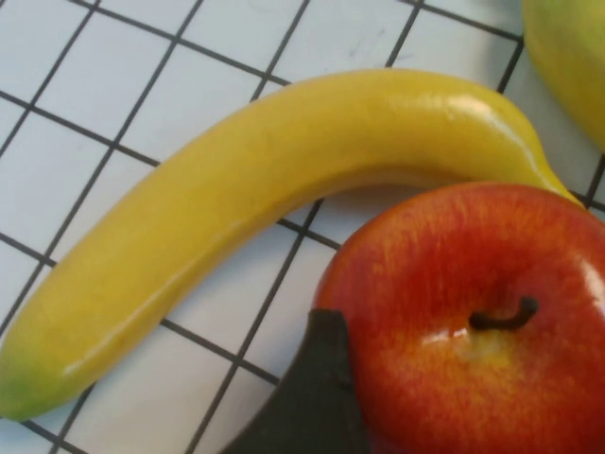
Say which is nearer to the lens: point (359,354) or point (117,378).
point (359,354)
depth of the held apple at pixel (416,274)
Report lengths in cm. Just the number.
10.5
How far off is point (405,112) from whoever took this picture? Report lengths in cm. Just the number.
16.8
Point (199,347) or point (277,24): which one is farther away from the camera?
point (277,24)
